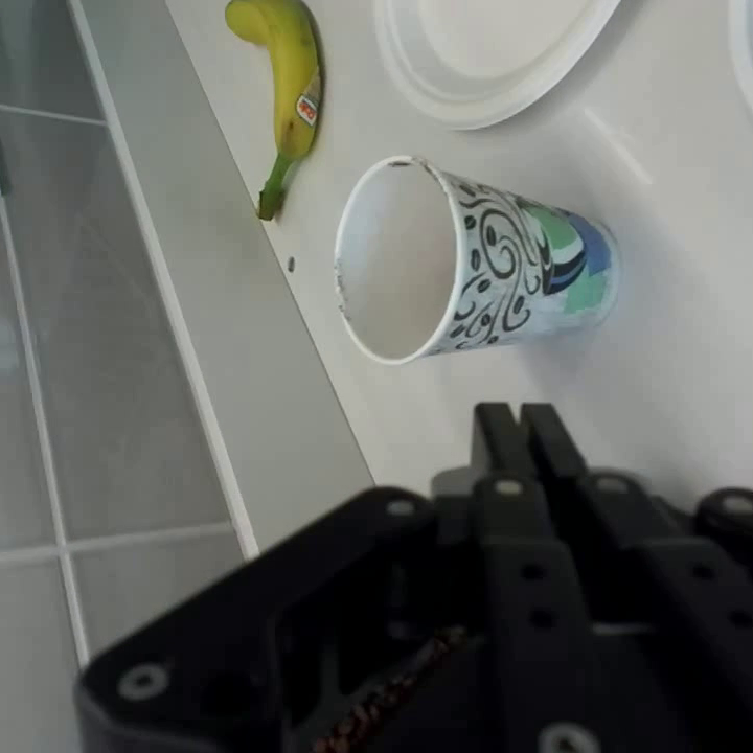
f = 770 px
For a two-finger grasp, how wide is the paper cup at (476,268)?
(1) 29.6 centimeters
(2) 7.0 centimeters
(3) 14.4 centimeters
2

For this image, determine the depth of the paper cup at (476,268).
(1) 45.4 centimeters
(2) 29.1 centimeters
2

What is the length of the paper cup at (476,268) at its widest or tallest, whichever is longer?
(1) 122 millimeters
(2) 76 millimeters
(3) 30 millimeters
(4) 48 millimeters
1

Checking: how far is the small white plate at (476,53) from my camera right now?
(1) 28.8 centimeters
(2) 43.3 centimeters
2

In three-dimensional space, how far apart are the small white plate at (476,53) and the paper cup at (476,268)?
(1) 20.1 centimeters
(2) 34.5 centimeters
1

